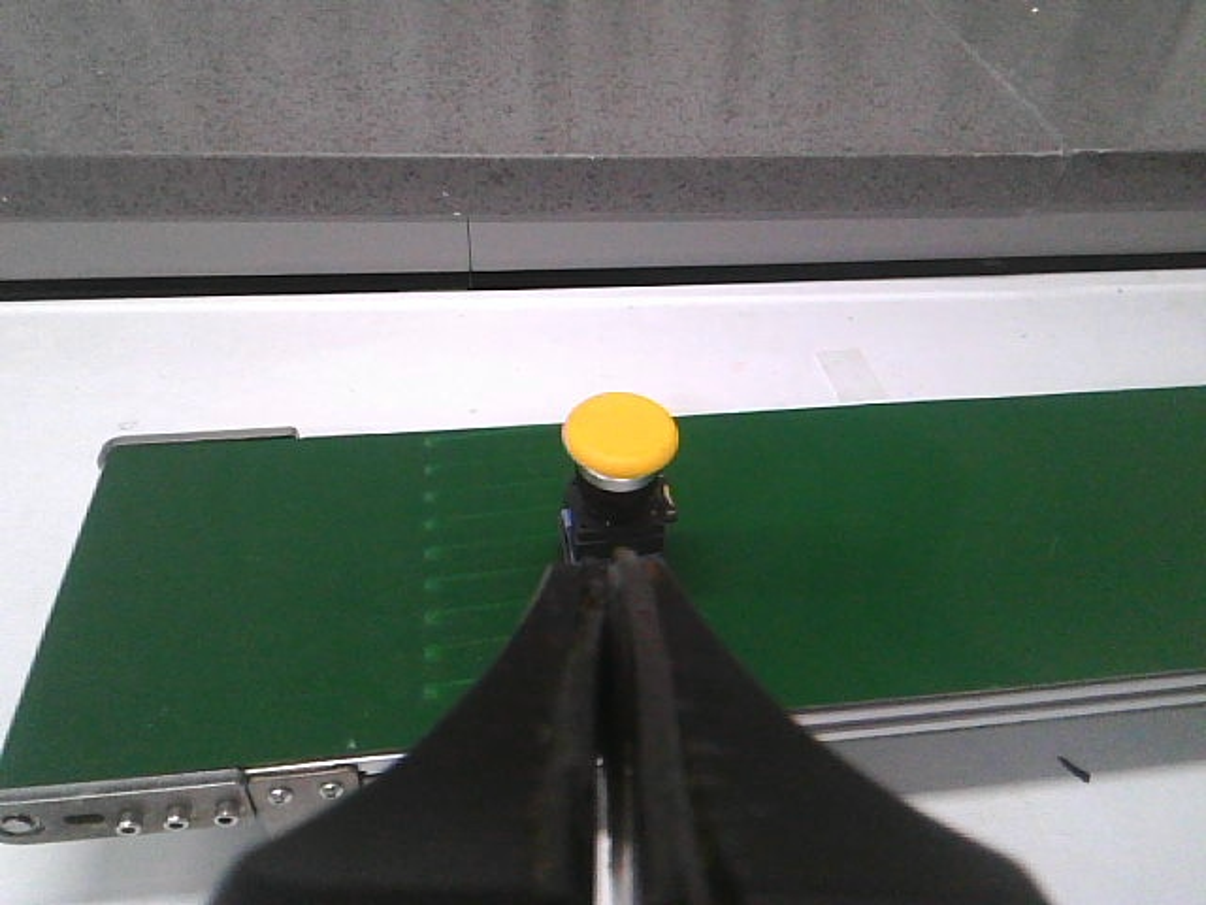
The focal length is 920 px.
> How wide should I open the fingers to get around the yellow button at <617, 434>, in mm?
38 mm
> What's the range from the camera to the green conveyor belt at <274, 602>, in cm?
33 cm
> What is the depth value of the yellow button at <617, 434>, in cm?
30 cm
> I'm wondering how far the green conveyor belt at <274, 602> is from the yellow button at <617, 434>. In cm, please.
14 cm
